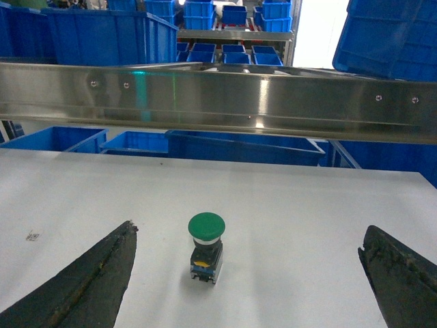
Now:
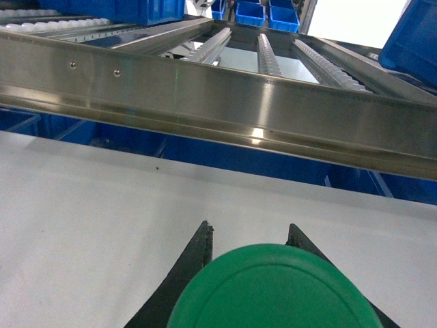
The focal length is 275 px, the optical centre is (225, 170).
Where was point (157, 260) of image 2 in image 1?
[165, 220]
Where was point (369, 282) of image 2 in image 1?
[342, 224]
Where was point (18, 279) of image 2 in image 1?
[58, 237]
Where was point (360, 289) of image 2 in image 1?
[334, 228]
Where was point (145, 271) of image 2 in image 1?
[156, 227]
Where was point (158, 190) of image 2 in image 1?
[163, 177]
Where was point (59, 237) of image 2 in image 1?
[86, 211]
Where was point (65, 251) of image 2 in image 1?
[92, 219]
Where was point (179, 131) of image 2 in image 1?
[176, 126]
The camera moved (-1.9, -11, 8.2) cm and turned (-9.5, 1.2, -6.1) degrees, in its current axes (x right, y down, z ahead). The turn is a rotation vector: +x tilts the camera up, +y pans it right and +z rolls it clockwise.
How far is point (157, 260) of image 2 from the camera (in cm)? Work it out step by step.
Same point in image 1: (165, 220)
Lens distortion: small
Without the rotation = (165, 220) rotated by (9.5, -1.2, 6.1) degrees = (157, 167)
Shift in y = 167 - 260 = -93 px
Pixels from centre = 167 - 170 = -3 px
Depth = (focal length * move down - pixels from centre * move ahead) / shift = (275 * (-11) - (-3) * 8.2) / (-93) = (-3025 - (-24.6)) / (-93) = -3000.4 / (-93) = 32.3 cm
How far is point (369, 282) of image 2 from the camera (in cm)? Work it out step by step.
Same point in image 1: (342, 224)
Lens distortion: small
Without the rotation = (342, 224) rotated by (9.5, -1.2, 6.1) degrees = (329, 189)
Shift in y = 189 - 282 = -93 px
Pixels from centre = 189 - 170 = 19 px
Depth = (focal length * move down - pixels from centre * move ahead) / shift = (275 * (-11) - 19 * 8.2) / (-93) = (-3025 - 155.8) / (-93) = -3180.8 / (-93) = 34.2 cm
